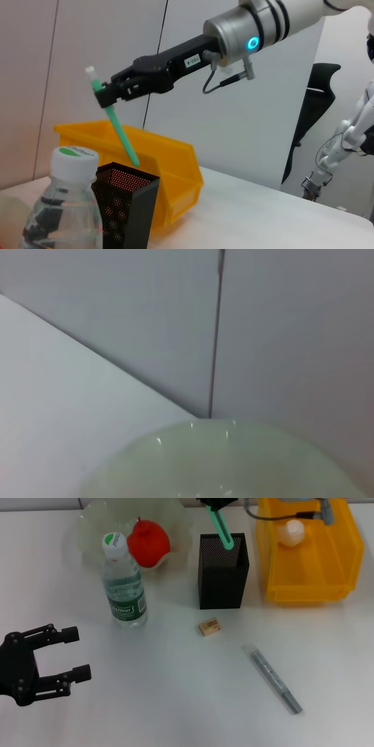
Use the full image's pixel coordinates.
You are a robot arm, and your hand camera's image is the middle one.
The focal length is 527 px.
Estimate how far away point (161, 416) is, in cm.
55.2
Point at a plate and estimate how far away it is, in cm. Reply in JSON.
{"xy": [180, 466], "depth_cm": 45.3}
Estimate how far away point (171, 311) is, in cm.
52.5
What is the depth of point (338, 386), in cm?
42.1
